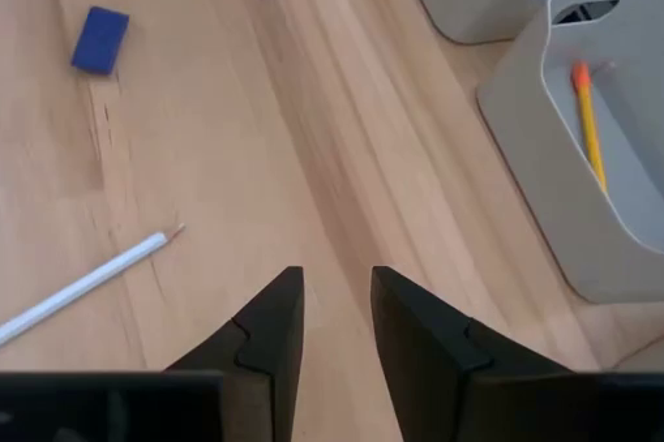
(1) Which way and how far, horizontally and vertically, to line the fingers up with the yellow pencil seen at column 581, row 76?
Solution: The move is 213 mm to the right and 39 mm up.
(2) Which way and how far, horizontally and vertically, to line the fingers up with the thin white stick seen at column 9, row 330?
Solution: The move is 143 mm to the left and 61 mm down.
(3) How far must you still advance to be level with the thin white stick seen at column 9, row 330?
Solution: Approximately 62 mm.
(4) Along the approach direction, how far must the gripper still advance to reach the yellow pencil seen at column 581, row 76?
Solution: Something like 258 mm.
